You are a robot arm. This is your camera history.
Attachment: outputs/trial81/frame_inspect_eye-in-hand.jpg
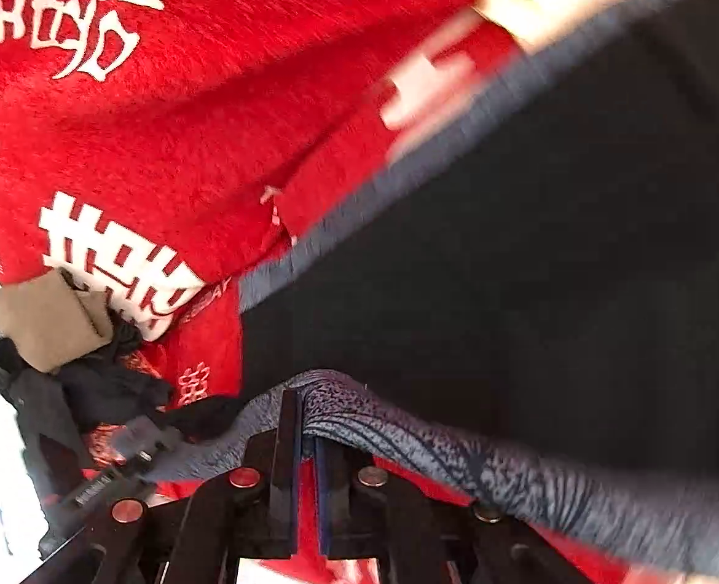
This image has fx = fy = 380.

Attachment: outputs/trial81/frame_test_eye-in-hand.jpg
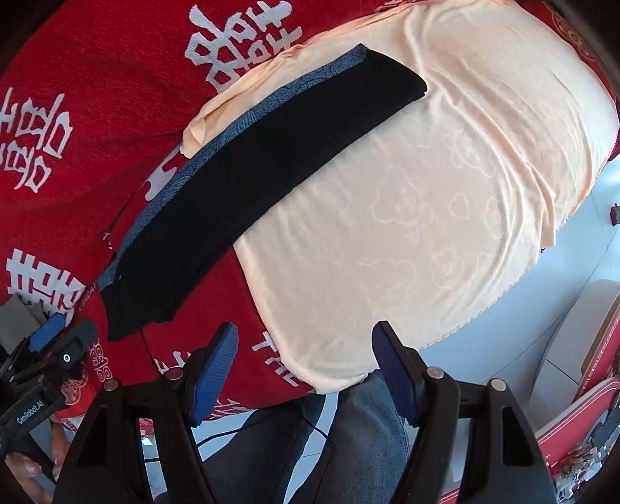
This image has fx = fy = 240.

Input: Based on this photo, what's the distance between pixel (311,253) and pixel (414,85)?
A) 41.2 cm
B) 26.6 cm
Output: B) 26.6 cm
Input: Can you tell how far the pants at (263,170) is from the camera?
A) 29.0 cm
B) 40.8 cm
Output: A) 29.0 cm
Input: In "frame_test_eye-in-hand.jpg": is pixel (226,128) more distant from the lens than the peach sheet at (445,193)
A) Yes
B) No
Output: A) Yes
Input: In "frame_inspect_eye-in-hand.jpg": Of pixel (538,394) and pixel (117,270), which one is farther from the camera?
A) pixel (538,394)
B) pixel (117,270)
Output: B) pixel (117,270)
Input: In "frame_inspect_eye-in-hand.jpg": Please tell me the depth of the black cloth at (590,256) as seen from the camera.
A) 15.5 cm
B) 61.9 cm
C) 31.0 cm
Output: A) 15.5 cm
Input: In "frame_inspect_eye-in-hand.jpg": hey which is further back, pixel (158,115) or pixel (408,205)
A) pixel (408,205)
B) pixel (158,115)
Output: B) pixel (158,115)
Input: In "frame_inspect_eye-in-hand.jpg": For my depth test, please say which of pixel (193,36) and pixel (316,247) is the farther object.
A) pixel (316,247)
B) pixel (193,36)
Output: A) pixel (316,247)
